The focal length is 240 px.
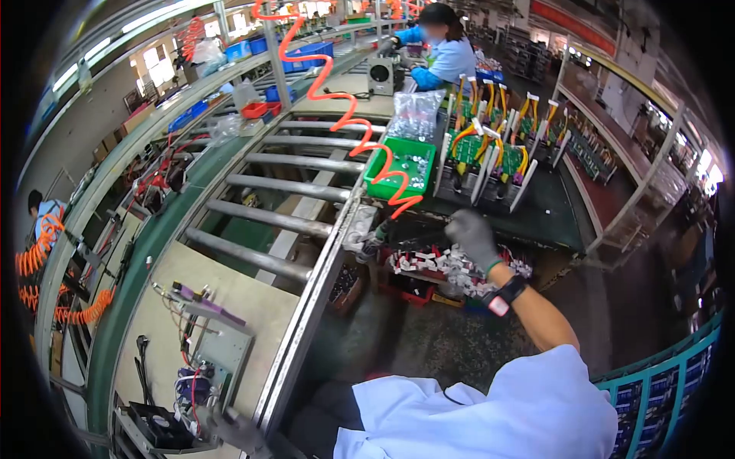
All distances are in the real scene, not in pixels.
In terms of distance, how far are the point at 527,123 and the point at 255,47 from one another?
4.457 feet

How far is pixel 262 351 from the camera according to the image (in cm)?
45.2

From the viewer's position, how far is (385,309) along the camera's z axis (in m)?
1.249

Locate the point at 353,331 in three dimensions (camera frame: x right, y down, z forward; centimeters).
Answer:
(-11.4, 53.3, 121.6)

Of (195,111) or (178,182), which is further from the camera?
(195,111)

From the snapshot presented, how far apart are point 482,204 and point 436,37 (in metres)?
1.286

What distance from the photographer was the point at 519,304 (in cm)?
37.1

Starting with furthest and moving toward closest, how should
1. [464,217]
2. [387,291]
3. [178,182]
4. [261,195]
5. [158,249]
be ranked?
[261,195]
[387,291]
[178,182]
[158,249]
[464,217]

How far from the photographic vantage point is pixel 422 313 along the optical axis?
4.047 feet

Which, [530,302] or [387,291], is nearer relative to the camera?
[530,302]

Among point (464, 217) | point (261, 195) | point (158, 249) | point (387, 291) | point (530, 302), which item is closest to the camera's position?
point (530, 302)

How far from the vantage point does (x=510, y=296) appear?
1.245 ft

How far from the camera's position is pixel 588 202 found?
121.1 centimetres

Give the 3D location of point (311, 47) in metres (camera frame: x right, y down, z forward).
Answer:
(-0.705, -2.098, 1.958)

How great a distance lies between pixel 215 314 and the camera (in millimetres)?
350

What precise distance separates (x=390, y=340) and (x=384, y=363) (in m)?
0.133

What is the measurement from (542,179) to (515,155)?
291 mm

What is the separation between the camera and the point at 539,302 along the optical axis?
0.342m

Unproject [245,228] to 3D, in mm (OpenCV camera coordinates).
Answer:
(-777, -34, 1276)

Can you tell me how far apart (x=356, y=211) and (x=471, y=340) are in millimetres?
994

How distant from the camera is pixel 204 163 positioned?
923 mm

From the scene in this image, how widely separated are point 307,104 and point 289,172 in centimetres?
60.6

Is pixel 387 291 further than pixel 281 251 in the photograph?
Yes
